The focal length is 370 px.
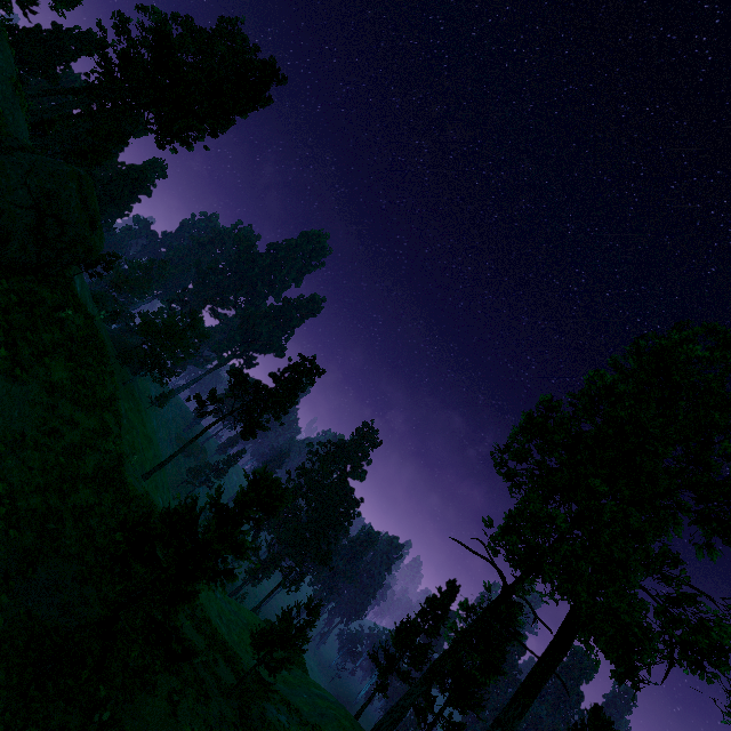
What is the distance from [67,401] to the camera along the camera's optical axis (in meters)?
14.3

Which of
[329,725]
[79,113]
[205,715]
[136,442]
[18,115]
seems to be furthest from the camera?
[79,113]

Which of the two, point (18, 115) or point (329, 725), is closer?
point (18, 115)

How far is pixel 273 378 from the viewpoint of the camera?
48.1m

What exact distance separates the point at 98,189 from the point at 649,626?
9214 cm

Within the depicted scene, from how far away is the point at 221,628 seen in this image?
1289 inches

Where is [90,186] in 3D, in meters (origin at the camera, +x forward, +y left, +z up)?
(13.06, 9.82, 6.39)

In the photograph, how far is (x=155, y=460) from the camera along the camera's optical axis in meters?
53.2

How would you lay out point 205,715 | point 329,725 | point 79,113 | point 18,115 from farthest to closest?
point 79,113 → point 329,725 → point 205,715 → point 18,115

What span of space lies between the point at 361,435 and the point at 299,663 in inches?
1643

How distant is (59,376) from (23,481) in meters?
3.93

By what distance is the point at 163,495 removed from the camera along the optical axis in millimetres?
54125

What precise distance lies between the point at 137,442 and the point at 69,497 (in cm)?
3485

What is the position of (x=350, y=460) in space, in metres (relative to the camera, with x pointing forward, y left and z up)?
(75.56, 3.19, -19.72)

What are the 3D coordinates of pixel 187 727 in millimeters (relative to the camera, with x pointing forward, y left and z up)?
(14141, 6871, -13986)

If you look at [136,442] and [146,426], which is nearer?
[136,442]

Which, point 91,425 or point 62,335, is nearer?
point 62,335

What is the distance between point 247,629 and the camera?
39.4m

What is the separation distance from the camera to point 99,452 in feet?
53.3

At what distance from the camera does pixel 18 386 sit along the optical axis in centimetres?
1185

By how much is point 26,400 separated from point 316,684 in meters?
42.2

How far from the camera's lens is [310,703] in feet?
104

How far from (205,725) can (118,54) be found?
155ft
